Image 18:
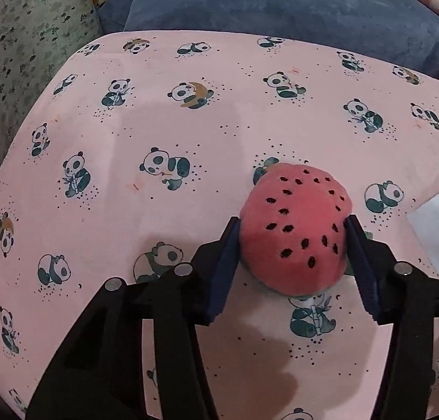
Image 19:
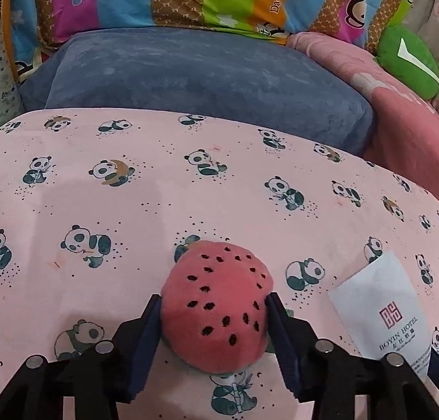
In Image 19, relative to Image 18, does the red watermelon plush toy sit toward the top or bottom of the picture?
bottom

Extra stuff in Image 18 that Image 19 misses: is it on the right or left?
left

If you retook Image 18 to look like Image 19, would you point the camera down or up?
up

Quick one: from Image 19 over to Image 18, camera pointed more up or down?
down

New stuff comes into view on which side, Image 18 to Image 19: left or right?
right

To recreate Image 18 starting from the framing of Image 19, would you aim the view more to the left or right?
left

